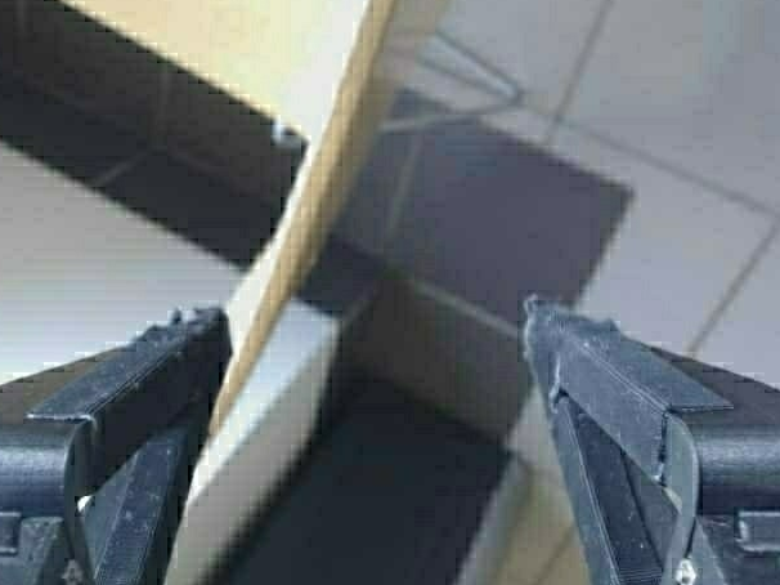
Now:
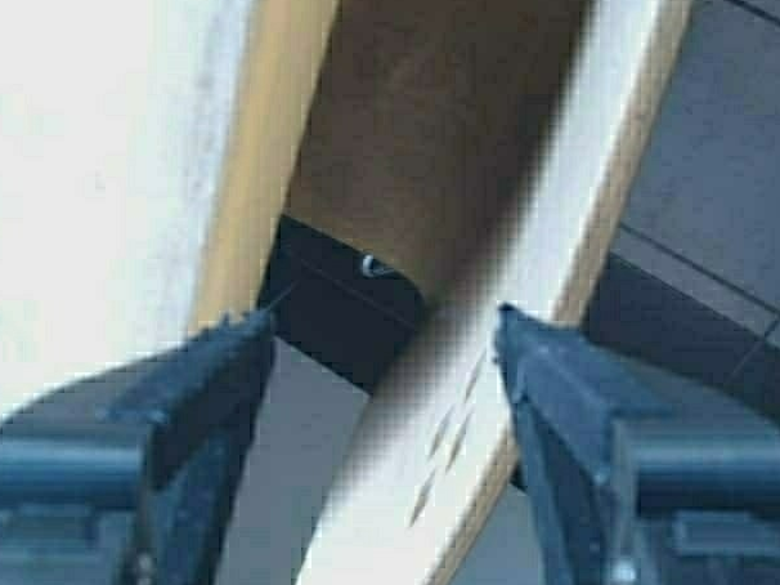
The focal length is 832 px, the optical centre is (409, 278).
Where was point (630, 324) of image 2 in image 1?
[551, 201]
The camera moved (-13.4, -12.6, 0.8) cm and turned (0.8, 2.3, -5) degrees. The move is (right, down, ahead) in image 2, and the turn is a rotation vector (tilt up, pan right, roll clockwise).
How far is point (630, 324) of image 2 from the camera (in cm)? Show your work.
Same point in image 1: (551, 201)
Lens distortion: small
Without the rotation = (551, 201) rotated by (-0.8, -2.3, 5) degrees = (522, 224)
Parallax in x = 522 - 630 = -108 px
Pixels from centre = 522 - 409 = 113 px
Depth = (focal length * move right - pixels from centre * move ahead) / parallax = (832 * (-13.4) - 113 * 0.8) / (-108) = (-11148.8 - 90.4) / (-108) = -11239.2 / (-108) = 104.1 cm
